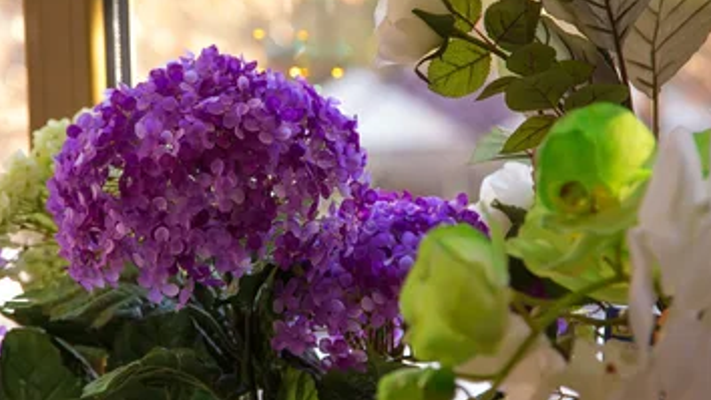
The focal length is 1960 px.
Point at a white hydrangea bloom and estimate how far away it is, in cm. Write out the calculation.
Pixel: (25, 212)
Edge pixels: (17, 280), (39, 129)
Size in pixels = sqrt((39 - 17)^2 + (280 - 129)^2) = 153 px
Actual size ≈ 9.5 cm
Distance from the camera = focal length * actual size / size in pixels = 1960 * 9.5 / 153 = 121.7 cm
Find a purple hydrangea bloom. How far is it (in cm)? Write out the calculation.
Pixel: (201, 173)
Edge pixels: (57, 218), (354, 125)
Size in pixels = sqrt((354 - 57)^2 + (218 - 125)^2) = 311 px
Actual size ≈ 16.2 cm
Distance from the camera = focal length * actual size / size in pixels = 1960 * 16.2 / 311 = 102.1 cm
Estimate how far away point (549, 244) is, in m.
0.686
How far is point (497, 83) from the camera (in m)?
0.905
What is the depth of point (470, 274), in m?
0.644
